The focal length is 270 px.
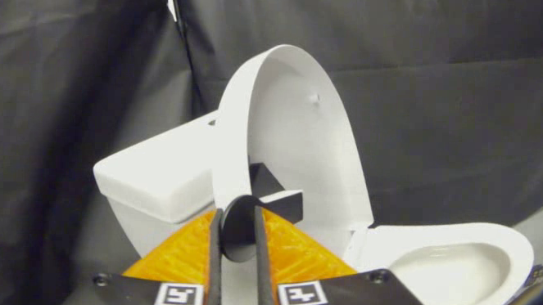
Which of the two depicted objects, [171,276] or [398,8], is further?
[398,8]

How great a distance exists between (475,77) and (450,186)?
0.365 m

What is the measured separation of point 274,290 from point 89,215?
17.35 inches

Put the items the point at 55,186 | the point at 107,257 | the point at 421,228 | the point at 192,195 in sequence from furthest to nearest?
the point at 421,228
the point at 107,257
the point at 55,186
the point at 192,195

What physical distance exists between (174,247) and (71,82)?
0.379 meters

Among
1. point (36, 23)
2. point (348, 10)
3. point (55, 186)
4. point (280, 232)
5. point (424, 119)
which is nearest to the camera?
point (280, 232)

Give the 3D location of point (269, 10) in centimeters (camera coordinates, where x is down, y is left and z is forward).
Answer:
(-37.6, -0.3, 54.1)

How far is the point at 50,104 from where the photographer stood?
0.949 feet

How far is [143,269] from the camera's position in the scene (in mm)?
84

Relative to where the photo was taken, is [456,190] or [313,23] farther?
[456,190]

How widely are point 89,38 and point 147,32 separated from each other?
0.533ft

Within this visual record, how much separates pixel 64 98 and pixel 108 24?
0.579 ft

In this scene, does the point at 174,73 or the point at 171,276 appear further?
the point at 174,73

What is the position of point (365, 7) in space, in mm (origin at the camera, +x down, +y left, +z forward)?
(-368, -229, 505)

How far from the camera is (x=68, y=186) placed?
342 mm

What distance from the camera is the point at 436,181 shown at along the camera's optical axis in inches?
26.57

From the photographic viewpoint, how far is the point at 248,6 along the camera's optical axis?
1.781 ft

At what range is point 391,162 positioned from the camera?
0.671 metres

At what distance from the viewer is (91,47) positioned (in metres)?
0.336

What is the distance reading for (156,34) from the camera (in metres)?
0.488

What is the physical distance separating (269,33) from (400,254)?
1.964 feet

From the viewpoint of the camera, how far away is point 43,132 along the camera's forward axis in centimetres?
28.8

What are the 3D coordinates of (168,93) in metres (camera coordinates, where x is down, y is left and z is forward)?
(-0.141, 0.222, 0.533)
